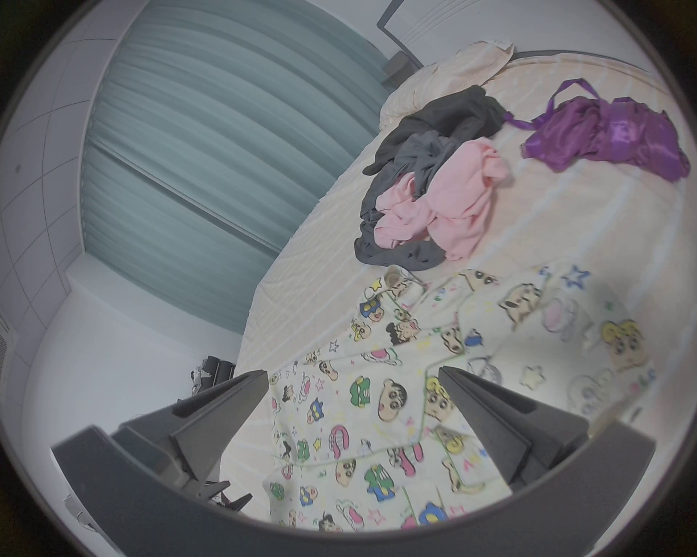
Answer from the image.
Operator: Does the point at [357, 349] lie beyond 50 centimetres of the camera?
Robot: no
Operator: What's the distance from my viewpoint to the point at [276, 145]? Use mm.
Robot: 1101 millimetres
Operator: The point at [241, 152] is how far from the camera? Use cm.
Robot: 108.1 centimetres
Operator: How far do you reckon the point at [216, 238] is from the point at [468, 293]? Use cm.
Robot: 186.1 centimetres
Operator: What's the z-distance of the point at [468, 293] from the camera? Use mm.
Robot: 187 millimetres
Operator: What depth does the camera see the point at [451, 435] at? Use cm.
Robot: 13.7 centimetres
